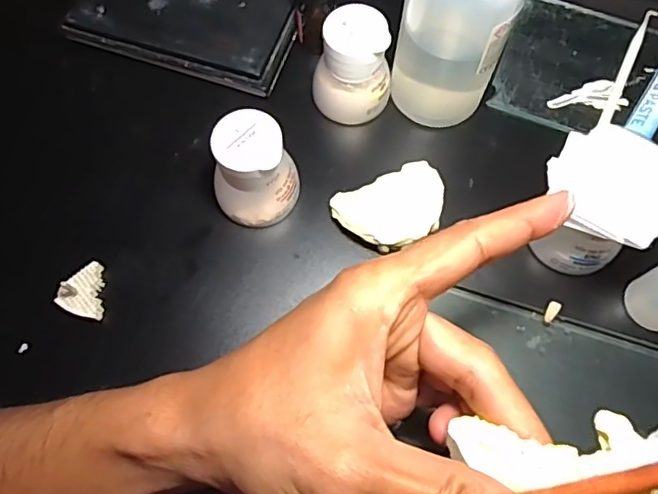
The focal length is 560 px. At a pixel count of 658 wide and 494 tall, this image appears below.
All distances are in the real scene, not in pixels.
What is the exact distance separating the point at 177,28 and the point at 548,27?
255 millimetres

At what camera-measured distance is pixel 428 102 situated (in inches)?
14.29

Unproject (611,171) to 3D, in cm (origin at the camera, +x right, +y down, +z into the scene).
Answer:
(13.9, -3.8, 28.0)

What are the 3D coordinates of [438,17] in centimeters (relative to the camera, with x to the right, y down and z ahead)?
(5.7, -12.1, 28.9)

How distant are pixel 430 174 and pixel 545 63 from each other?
12.3 cm

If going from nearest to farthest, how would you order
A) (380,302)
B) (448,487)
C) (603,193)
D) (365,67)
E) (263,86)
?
(448,487), (380,302), (603,193), (365,67), (263,86)

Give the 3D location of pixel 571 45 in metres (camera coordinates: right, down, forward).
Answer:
(0.165, -0.139, 0.380)

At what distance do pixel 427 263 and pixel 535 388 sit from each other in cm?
13.9

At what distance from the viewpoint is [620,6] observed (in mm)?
390

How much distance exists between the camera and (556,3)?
39.3 cm

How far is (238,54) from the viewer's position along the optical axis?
1.165 feet

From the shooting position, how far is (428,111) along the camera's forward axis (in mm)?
366

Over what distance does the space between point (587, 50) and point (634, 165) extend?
0.452 feet

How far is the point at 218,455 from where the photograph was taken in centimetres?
19.4

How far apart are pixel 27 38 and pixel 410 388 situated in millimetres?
444

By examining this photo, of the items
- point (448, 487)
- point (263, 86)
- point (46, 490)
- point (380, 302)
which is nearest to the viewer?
point (448, 487)

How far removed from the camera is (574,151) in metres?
0.28

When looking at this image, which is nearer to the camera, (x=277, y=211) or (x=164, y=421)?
(x=164, y=421)

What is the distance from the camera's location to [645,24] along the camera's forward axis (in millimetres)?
382

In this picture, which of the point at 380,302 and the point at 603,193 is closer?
the point at 380,302

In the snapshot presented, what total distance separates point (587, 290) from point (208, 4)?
0.31 m

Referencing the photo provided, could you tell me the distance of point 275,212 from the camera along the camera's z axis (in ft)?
1.09

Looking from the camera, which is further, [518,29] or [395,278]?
[518,29]
